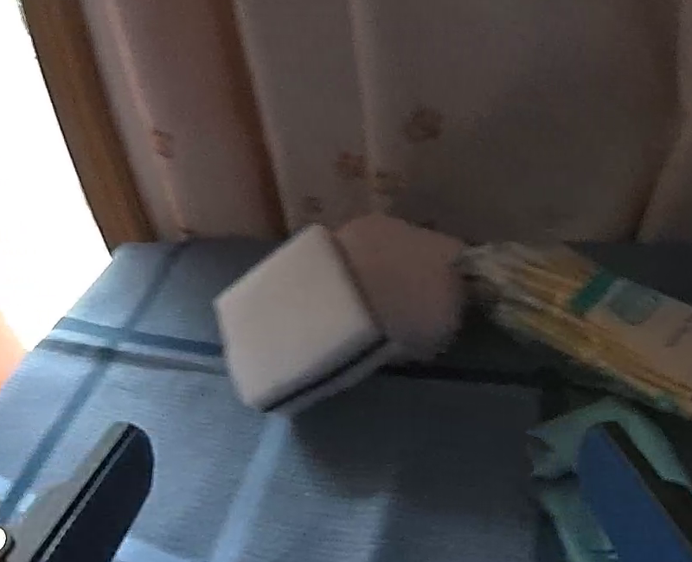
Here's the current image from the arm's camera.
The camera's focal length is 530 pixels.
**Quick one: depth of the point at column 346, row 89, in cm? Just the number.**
23.1

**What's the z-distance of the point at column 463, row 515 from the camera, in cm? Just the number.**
15.5

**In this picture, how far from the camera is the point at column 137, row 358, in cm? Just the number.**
24.4

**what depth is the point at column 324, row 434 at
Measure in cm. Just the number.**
19.2

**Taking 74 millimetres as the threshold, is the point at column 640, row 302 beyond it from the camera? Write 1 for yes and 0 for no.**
1

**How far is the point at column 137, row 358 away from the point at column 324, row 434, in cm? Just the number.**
10.9

